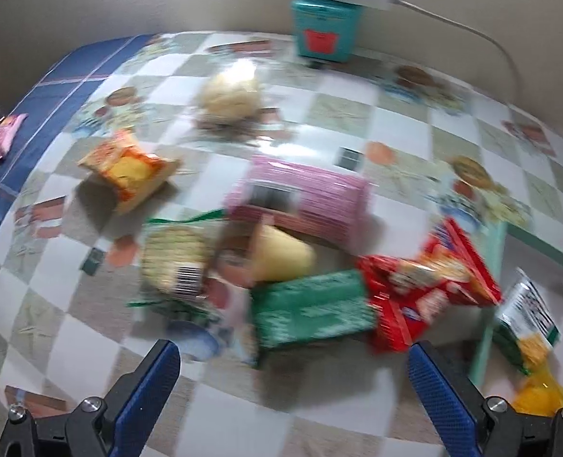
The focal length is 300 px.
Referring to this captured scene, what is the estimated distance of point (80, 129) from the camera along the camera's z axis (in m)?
0.304

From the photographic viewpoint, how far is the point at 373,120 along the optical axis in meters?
0.289

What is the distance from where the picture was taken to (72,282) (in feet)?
0.681

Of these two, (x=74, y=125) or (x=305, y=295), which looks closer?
(x=305, y=295)

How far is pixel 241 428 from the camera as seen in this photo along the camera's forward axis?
15.9cm

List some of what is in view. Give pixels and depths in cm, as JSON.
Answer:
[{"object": "table", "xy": [341, 412], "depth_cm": 16.3}]

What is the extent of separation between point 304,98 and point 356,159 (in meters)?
0.104

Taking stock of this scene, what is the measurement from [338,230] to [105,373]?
8.01 inches

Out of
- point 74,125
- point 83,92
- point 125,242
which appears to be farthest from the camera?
point 83,92

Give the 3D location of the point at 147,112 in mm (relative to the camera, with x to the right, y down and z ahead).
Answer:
(-159, -142, 307)

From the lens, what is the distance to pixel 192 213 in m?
0.237

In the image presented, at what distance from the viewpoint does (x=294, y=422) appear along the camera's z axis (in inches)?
6.32

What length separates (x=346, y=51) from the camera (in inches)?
13.21

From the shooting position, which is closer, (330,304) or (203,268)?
(330,304)

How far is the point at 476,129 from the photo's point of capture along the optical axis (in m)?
0.295

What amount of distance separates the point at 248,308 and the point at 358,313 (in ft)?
0.249

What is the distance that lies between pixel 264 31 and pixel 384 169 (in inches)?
12.67

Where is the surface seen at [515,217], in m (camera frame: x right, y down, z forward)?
(0.238, -0.019, 0.234)
